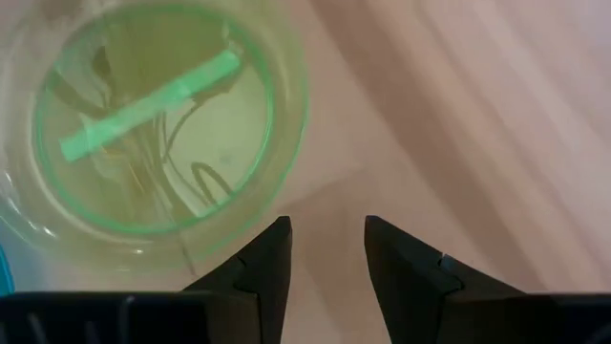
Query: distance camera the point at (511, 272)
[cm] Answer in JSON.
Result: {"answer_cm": 14}
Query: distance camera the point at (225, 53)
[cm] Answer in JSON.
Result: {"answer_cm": 16}
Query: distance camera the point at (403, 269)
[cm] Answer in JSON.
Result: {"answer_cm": 8}
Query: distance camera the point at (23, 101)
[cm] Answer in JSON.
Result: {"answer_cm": 16}
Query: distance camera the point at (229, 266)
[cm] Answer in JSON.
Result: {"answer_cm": 7}
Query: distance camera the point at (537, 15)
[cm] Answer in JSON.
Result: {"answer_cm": 16}
